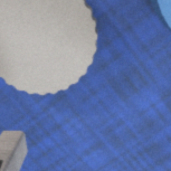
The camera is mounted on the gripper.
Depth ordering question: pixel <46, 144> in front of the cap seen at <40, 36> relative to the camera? No
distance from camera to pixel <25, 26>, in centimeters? 13 centimeters
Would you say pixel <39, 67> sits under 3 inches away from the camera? No
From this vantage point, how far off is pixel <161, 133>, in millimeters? 158 millimeters
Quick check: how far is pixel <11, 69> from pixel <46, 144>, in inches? 2 inches
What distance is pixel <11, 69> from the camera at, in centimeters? 14 centimeters
